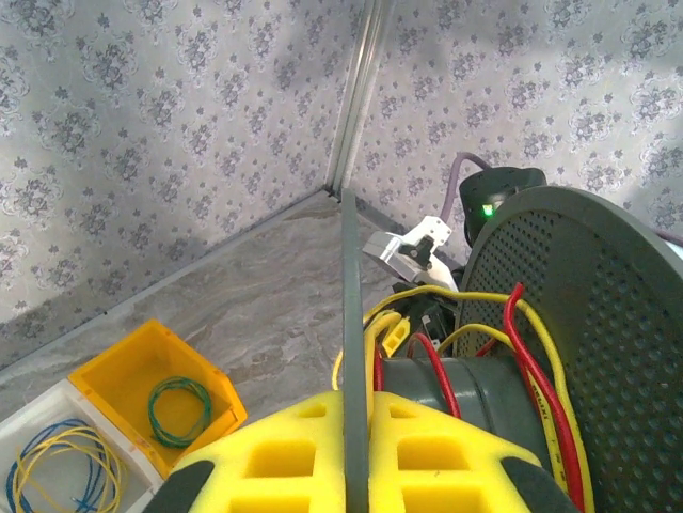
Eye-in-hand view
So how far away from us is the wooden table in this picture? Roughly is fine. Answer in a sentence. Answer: The camera can't see the wooden table from here.
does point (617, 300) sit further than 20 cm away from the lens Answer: No
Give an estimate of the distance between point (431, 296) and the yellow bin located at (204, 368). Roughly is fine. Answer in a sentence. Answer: Between point (431, 296) and the yellow bin located at (204, 368), the distance is 33 cm.
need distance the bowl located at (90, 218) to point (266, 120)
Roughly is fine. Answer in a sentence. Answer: I can't spot any bowl.
